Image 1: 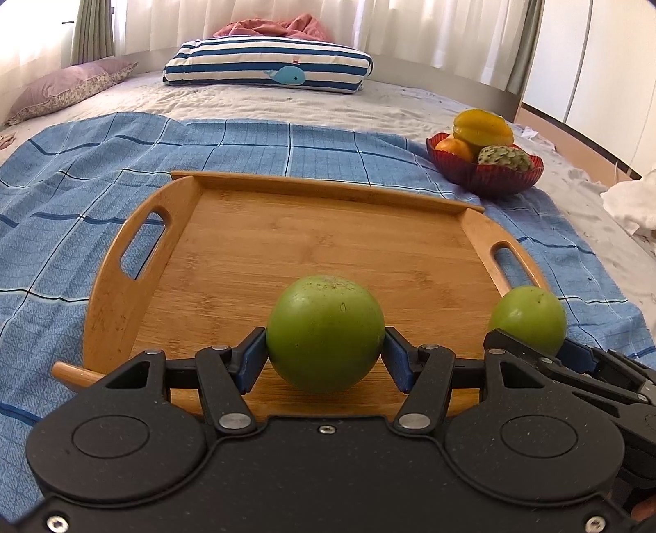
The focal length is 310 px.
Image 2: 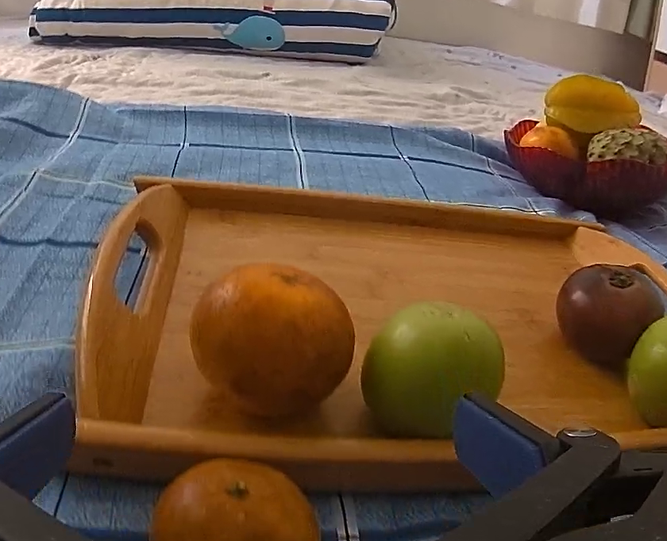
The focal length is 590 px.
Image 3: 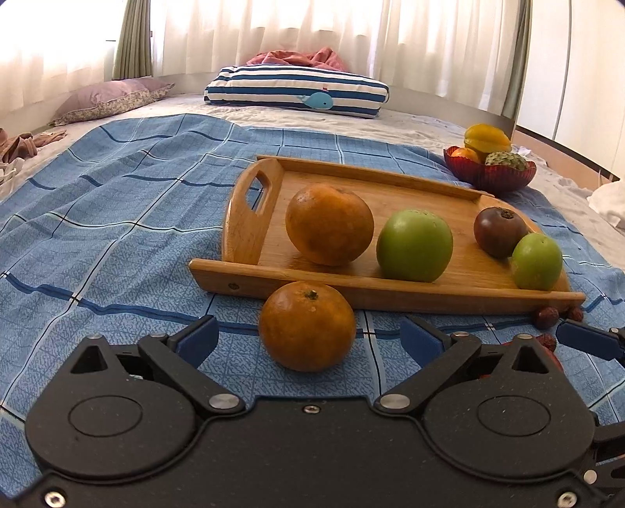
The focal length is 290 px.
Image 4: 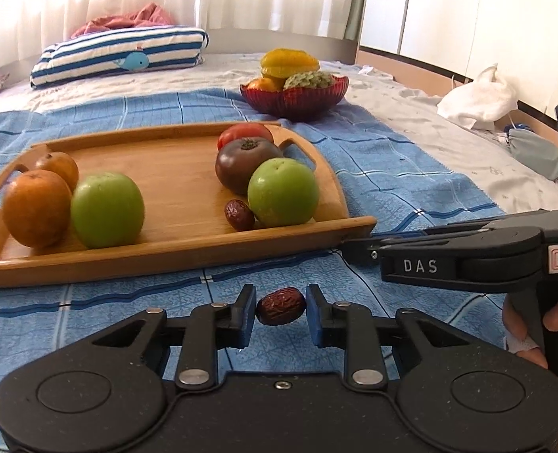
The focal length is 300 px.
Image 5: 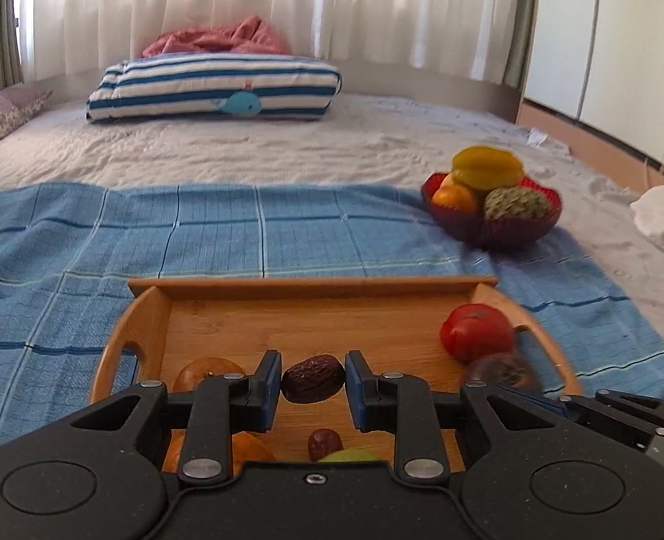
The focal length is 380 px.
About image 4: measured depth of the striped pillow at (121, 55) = 81.0 centimeters.
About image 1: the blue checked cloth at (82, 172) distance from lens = 31.4 centimeters.
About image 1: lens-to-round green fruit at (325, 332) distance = 12.1 centimeters.
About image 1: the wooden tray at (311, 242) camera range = 27.2 centimeters.
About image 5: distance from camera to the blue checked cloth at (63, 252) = 36.5 centimeters.
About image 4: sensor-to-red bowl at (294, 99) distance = 48.5 centimeters.
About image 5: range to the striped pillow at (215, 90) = 86.8 centimeters.
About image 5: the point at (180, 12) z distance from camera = 114.6 centimeters.
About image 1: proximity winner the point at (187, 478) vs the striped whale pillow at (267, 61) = The point at (187, 478).
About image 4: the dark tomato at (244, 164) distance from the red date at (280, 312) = 16.1 centimeters.
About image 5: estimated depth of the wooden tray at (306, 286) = 34.9 centimeters.
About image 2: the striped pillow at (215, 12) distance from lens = 101.3 centimeters.
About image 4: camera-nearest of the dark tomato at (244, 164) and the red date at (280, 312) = The red date.
